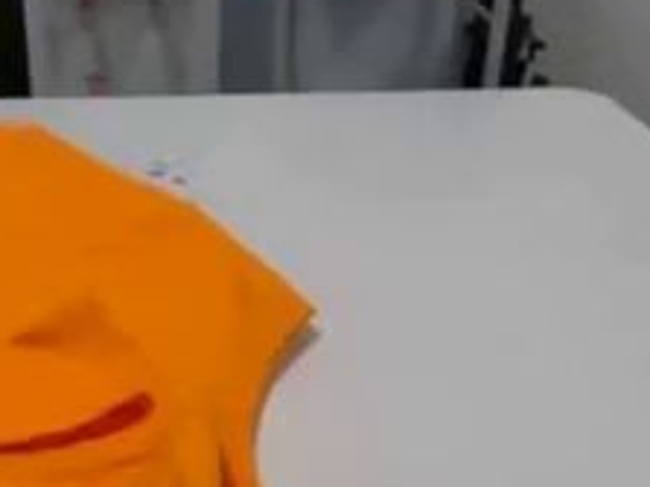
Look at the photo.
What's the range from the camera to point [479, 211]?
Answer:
482 mm
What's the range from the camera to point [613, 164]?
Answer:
547 mm
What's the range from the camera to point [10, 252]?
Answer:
410 mm
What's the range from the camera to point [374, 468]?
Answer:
292 mm
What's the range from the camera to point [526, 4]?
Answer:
1939 mm
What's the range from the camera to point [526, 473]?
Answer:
294 mm
